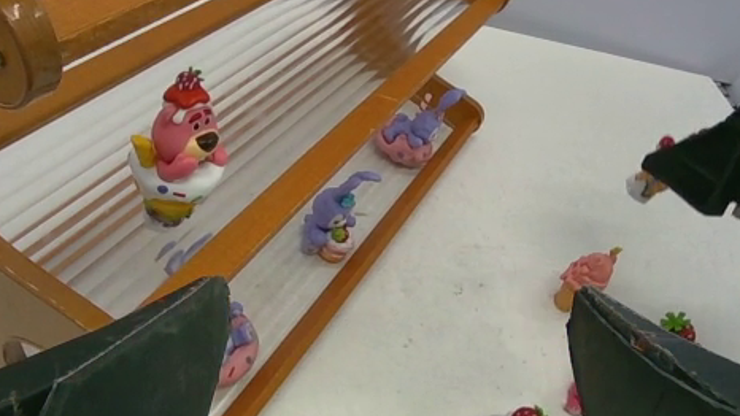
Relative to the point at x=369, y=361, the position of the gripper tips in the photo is higher.
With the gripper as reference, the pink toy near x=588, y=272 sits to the right.
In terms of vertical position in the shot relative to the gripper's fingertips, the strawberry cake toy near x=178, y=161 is further up.
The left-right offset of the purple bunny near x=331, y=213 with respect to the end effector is 66 millimetres left.
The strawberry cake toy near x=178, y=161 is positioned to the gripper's left.
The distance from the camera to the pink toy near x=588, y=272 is 555 millimetres.
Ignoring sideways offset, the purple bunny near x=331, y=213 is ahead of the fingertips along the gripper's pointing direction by 233 millimetres.
